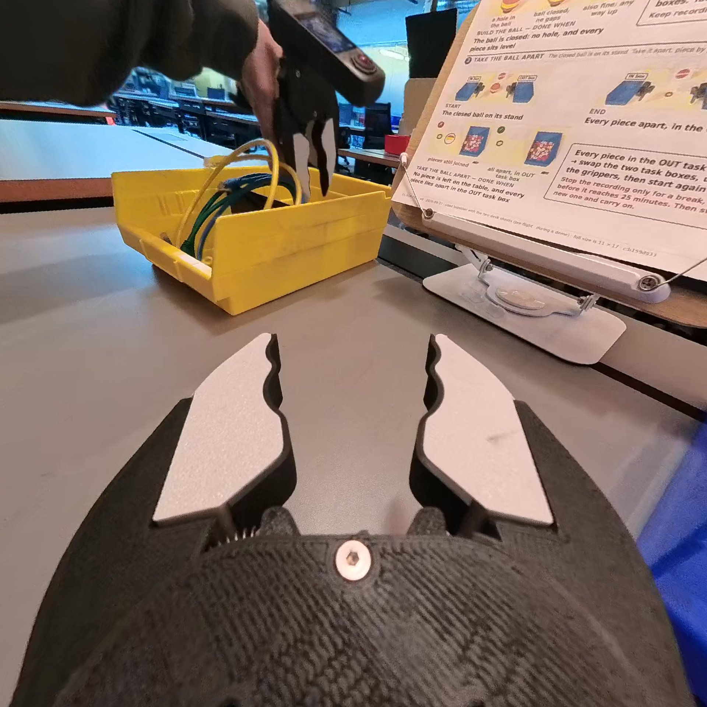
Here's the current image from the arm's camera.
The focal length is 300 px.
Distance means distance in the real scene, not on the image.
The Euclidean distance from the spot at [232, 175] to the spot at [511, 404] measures 19 inches.
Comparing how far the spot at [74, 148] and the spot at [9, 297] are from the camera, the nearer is the spot at [9, 297].
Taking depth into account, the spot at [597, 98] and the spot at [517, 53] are 4 inches apart.
